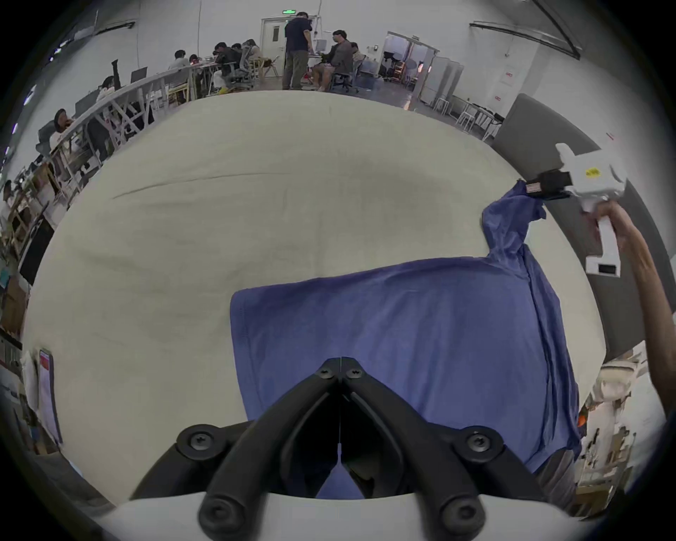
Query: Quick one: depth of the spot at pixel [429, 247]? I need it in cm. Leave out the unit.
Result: 27.6
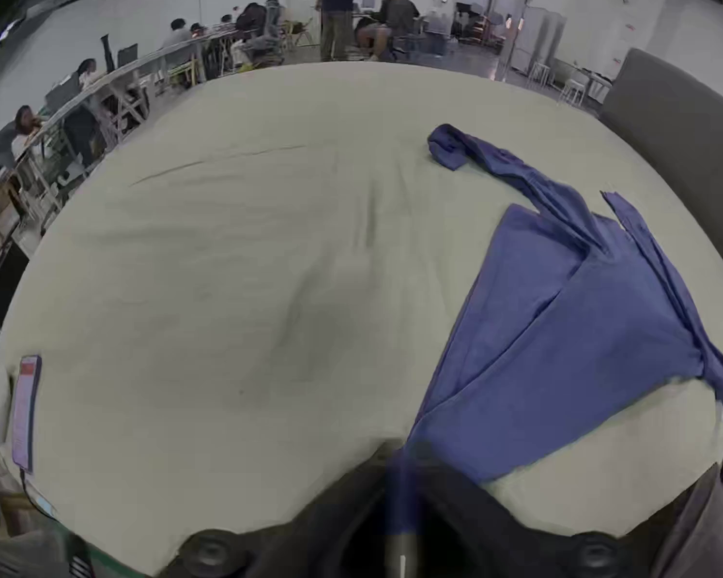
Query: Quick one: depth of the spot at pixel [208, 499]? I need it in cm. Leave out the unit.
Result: 14.8
